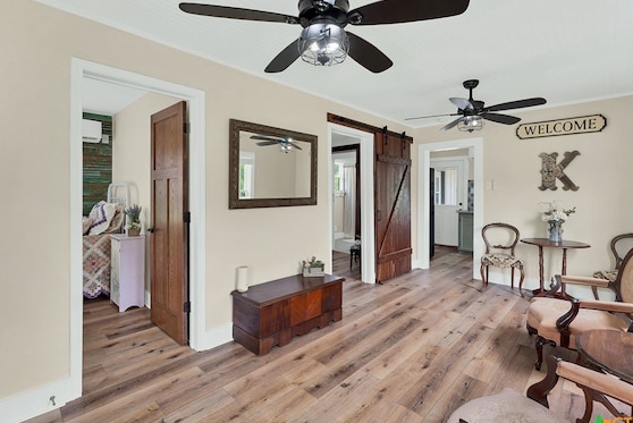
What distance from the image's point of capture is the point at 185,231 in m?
2.82

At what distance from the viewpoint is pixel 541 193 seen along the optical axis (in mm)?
4214

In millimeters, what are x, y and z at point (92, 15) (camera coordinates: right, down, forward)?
(-1520, -1338, 2118)

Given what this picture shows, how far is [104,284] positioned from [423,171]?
5.14 metres

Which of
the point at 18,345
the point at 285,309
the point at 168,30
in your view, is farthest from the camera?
the point at 285,309

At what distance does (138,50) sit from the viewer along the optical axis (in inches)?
92.5

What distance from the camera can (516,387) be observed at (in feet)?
7.11

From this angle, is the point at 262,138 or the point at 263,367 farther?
the point at 262,138

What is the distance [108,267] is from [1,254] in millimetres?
2364

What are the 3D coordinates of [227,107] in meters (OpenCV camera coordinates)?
(-0.82, -0.97, 2.87)

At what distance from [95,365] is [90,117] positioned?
3.95m

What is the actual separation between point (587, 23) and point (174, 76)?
10.2 ft

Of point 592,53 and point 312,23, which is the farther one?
point 592,53

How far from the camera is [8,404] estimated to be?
1.91 m

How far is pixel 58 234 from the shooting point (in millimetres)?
2059

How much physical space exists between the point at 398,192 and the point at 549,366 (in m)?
3.84

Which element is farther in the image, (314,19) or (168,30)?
(168,30)

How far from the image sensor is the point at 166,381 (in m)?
2.33

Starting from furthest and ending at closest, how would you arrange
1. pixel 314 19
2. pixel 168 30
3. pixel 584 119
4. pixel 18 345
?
pixel 584 119 > pixel 168 30 > pixel 18 345 > pixel 314 19

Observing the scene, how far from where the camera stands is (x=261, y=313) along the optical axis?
2644 mm

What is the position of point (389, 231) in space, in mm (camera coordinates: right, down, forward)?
(1185, 324, 4910)

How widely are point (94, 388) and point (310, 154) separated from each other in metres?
2.79

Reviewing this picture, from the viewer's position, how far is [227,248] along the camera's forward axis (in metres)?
2.92
